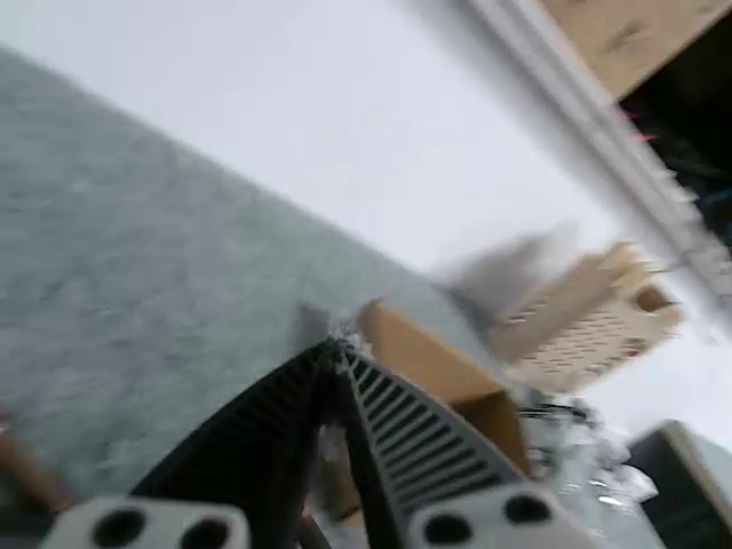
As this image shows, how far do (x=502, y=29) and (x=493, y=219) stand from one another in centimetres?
21.7

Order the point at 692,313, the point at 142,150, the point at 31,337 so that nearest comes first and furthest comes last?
the point at 31,337 → the point at 142,150 → the point at 692,313

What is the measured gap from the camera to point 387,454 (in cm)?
9.1

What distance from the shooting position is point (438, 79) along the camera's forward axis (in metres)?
0.45

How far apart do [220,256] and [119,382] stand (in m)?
0.14

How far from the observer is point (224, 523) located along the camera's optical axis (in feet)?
0.24

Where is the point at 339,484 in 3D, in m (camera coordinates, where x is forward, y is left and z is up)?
(0.295, 0.016, -0.120)

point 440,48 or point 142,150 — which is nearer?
point 142,150

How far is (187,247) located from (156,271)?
0.04m

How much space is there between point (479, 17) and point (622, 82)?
8.30 inches

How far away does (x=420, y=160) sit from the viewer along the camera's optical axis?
0.50 meters

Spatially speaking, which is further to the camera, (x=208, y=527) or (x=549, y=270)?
(x=549, y=270)

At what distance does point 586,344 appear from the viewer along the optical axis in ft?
1.97

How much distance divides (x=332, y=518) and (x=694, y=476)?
3.424 ft

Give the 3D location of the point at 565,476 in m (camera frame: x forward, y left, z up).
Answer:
(0.473, -0.182, -0.184)

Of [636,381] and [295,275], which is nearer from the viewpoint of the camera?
[295,275]

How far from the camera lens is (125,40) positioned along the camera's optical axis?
14.39 inches

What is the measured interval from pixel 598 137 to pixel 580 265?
0.475 feet

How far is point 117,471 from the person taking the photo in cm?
21.3

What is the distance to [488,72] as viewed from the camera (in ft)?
1.50

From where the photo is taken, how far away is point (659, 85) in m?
0.73

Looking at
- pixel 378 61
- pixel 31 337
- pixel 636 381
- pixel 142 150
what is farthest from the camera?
pixel 636 381

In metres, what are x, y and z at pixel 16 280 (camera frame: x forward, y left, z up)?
(0.239, 0.162, -0.003)
